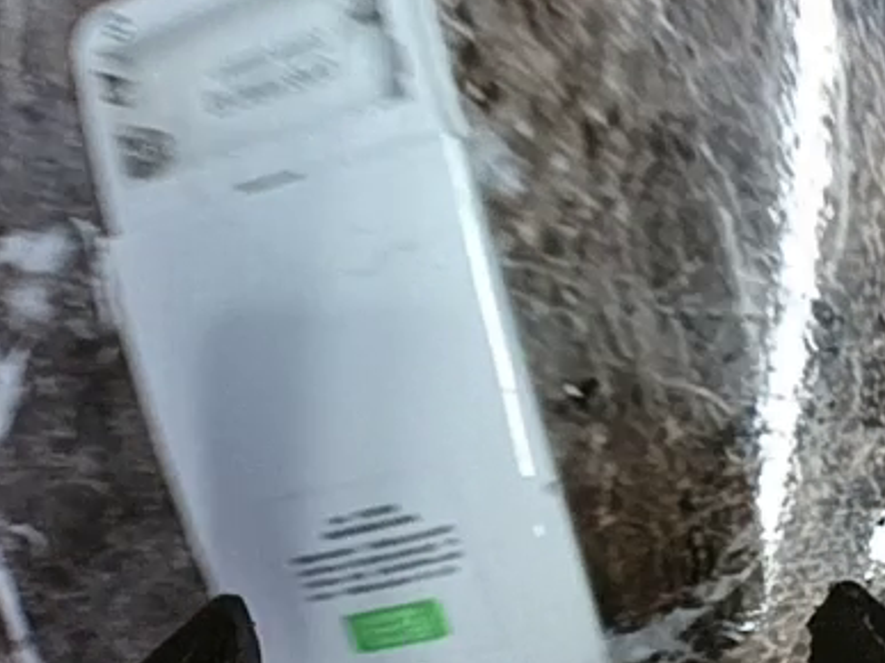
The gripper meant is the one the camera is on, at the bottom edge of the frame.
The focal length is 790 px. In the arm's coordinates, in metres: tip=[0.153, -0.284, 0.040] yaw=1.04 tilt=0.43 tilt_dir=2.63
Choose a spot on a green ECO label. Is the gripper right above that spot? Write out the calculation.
Green ECO label: at (405, 625)
Spot straight below the gripper: (539, 607)
Offset right in the image ~ -0.020 m
Offset up in the image ~ -0.004 m
Image right, in the arm's axes = (cos(yaw), sin(yaw)) = (cos(1.04), sin(1.04)) = (0.506, 0.862)
Image up, in the arm's axes = (-sin(yaw), cos(yaw)) = (-0.862, 0.506)
Move = offset right * image right + offset up * image up = -0.020 * (0.506, 0.862) + (-0.004) * (-0.862, 0.506) = (-0.007, -0.019) m
Target = tip + move = (0.153, -0.284) + (-0.007, -0.019) = (0.146, -0.303) m
Length of the move = sqrt((-0.007)**2 + (-0.019)**2) = 0.02025 m
Lined up (within 0.02 m)? 0.02025 >= 0.02, so no
